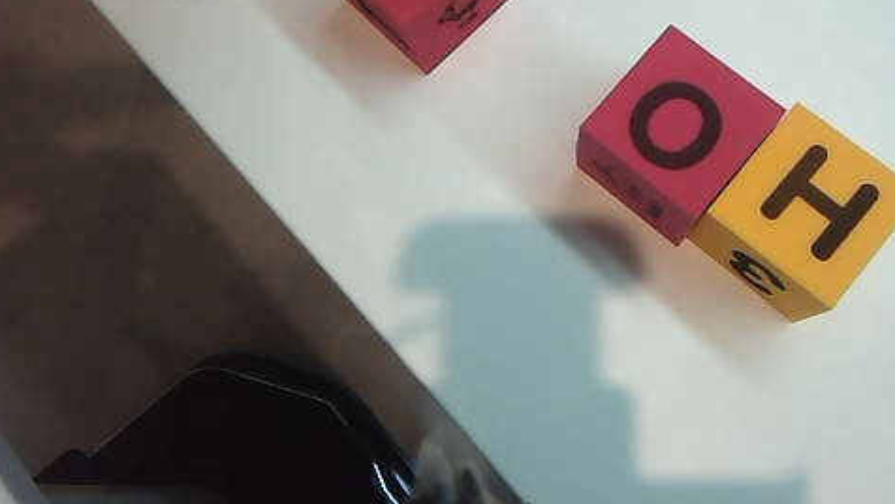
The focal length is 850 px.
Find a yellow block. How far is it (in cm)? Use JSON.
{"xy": [807, 213], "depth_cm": 27.8}
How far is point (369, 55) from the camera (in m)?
0.355
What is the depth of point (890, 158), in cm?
33.4
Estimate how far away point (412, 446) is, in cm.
100.9
